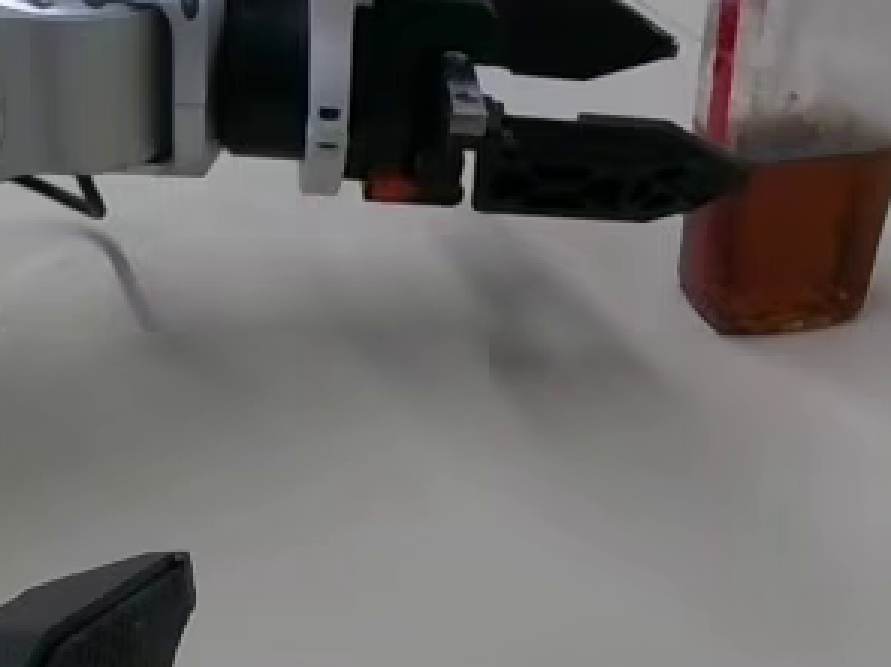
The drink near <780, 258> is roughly 2.4 in across.
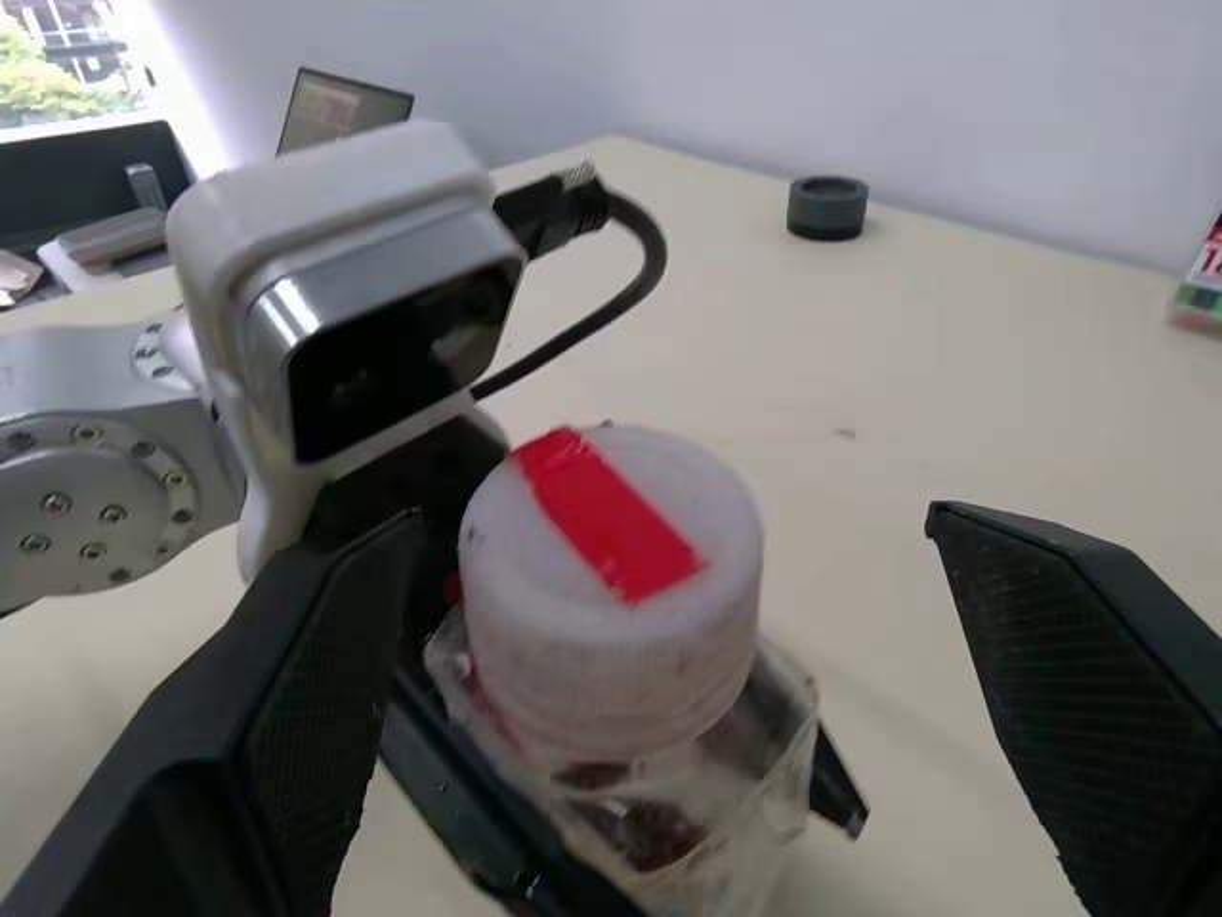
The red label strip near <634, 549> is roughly 0.5 in across.
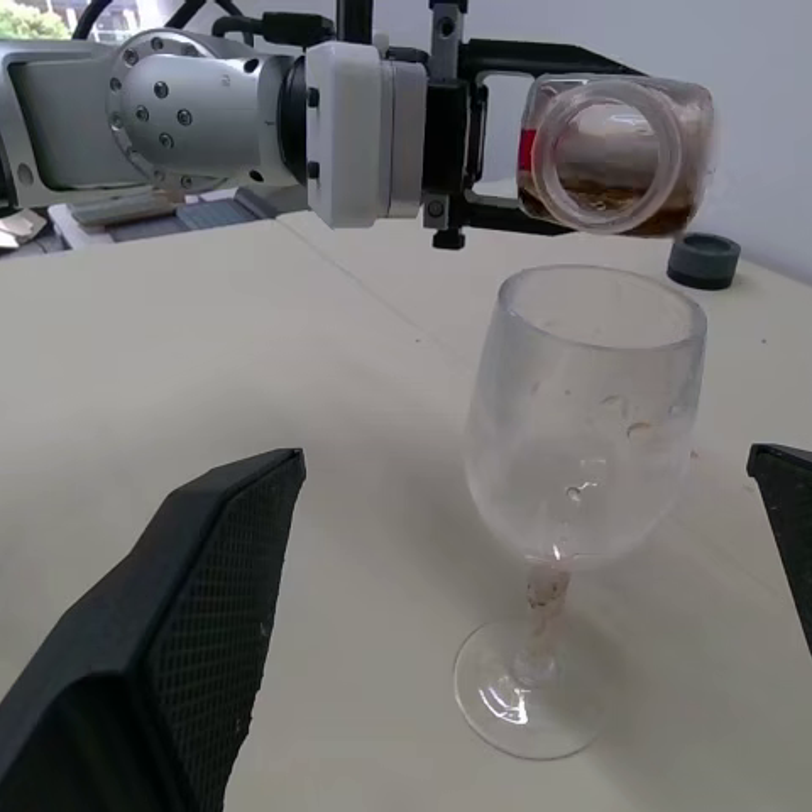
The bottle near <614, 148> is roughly 2.2 in across.
